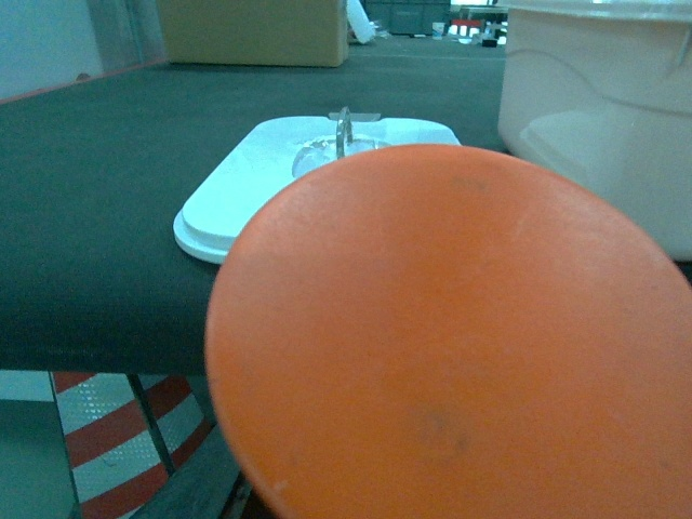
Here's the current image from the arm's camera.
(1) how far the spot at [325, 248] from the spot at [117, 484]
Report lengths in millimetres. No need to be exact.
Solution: 843 millimeters
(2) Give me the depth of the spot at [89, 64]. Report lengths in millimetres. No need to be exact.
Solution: 988 millimeters
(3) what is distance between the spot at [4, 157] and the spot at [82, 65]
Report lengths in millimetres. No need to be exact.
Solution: 651 millimeters
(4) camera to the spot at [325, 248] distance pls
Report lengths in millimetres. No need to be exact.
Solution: 71 millimeters
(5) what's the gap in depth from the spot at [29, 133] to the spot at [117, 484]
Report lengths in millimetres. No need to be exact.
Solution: 175 millimeters
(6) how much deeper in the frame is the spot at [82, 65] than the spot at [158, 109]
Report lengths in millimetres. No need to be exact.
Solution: 293 millimeters
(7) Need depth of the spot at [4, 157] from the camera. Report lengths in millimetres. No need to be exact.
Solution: 462 millimeters
